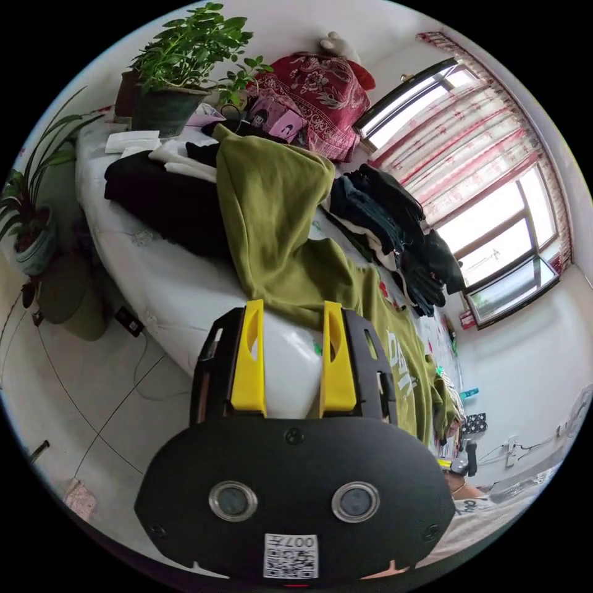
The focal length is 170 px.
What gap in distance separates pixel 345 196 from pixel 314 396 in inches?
29.16

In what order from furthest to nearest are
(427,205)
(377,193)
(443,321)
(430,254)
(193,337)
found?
1. (443,321)
2. (427,205)
3. (430,254)
4. (377,193)
5. (193,337)

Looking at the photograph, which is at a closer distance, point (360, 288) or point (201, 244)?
point (201, 244)

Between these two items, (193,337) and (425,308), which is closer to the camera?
(193,337)

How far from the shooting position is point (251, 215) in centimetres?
25.5

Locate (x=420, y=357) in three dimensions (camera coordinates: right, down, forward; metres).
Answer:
(0.571, 0.263, 0.680)

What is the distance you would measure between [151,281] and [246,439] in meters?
0.283

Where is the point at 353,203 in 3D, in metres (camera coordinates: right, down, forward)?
(0.229, -0.415, 0.648)

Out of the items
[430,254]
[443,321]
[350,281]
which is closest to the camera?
[350,281]

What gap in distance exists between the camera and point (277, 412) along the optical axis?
10.88 inches

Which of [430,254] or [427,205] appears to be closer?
[430,254]

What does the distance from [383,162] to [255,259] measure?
7.312ft

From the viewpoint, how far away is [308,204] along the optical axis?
292 mm

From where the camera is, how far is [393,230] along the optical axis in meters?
0.718

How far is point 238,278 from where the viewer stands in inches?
12.43

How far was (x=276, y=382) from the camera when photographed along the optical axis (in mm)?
283

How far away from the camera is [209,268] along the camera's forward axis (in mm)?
284

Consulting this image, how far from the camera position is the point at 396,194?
0.596 m

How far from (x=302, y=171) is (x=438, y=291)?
114.0 cm

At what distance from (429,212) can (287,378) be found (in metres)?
2.370

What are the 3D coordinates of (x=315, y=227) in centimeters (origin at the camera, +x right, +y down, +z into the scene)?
(5.8, -27.0, 60.1)

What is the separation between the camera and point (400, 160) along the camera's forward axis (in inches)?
54.81

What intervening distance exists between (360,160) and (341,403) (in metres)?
2.515
